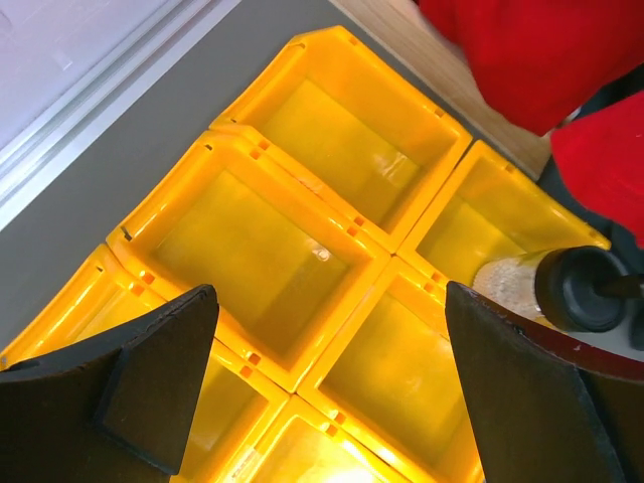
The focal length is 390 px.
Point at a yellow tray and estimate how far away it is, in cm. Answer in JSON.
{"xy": [365, 140], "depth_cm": 37.7}
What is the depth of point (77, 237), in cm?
32.8
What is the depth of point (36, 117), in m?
0.382
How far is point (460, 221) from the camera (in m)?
0.381
